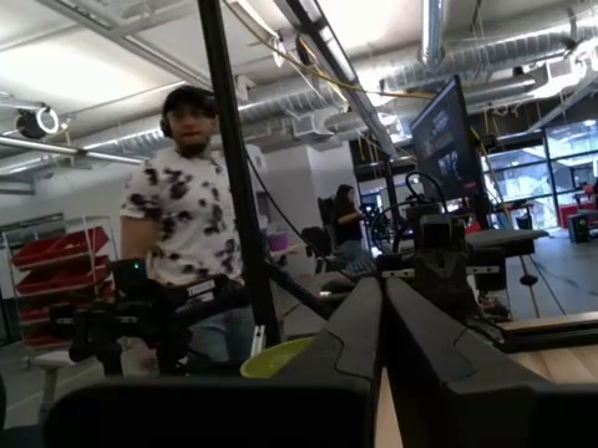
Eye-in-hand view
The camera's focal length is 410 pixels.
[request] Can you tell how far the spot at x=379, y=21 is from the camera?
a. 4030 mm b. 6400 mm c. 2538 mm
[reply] a
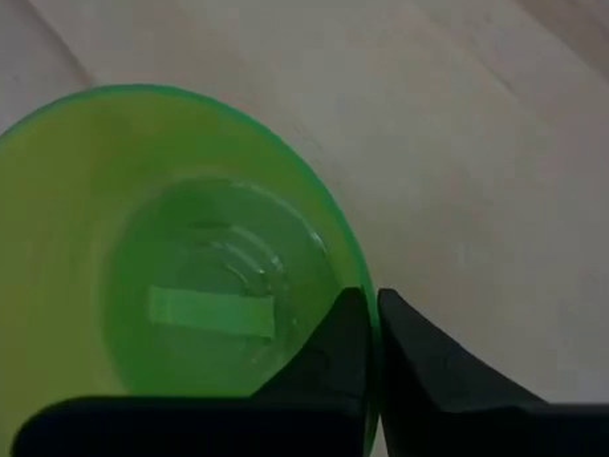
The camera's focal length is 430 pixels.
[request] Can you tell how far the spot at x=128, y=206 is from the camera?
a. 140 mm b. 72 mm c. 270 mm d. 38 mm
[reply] a
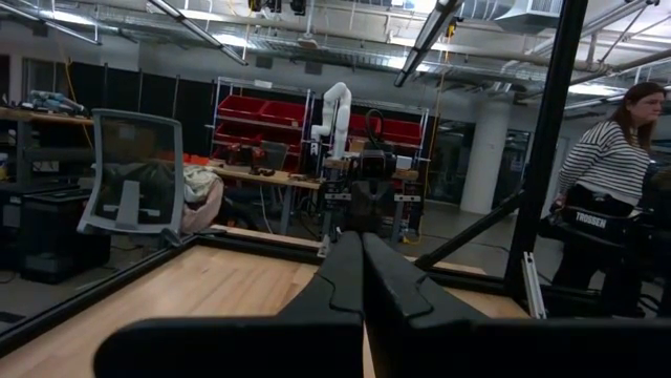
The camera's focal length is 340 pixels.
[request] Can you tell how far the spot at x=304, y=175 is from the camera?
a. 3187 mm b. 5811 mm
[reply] a
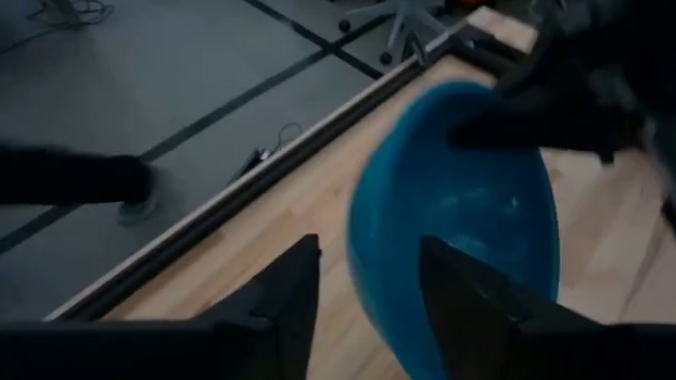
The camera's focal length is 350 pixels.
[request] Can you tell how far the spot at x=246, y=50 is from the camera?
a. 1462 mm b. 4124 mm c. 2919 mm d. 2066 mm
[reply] d
